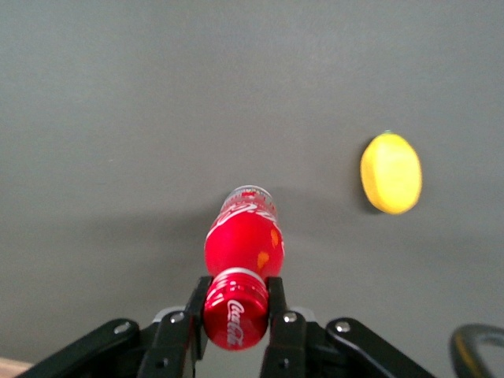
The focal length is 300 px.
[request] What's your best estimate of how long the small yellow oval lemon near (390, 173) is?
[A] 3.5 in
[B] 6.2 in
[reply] [A] 3.5 in
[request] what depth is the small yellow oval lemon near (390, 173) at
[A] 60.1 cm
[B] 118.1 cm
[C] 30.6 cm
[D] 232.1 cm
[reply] [C] 30.6 cm
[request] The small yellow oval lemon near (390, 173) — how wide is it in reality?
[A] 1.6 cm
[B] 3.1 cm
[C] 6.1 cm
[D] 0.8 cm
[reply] [C] 6.1 cm
